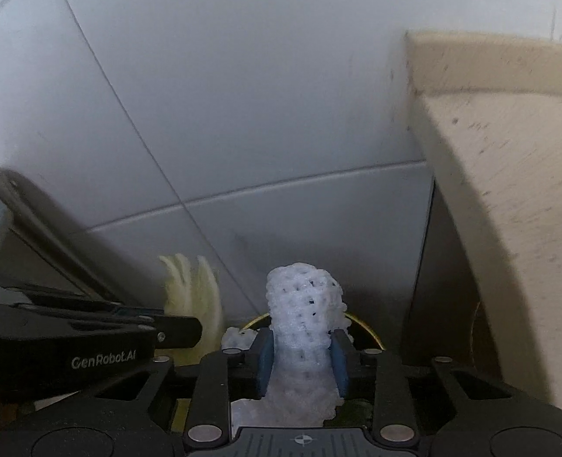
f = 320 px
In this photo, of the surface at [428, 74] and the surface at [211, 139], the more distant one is the surface at [211, 139].
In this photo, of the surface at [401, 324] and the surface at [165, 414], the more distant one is the surface at [401, 324].
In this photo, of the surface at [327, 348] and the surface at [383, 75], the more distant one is the surface at [383, 75].
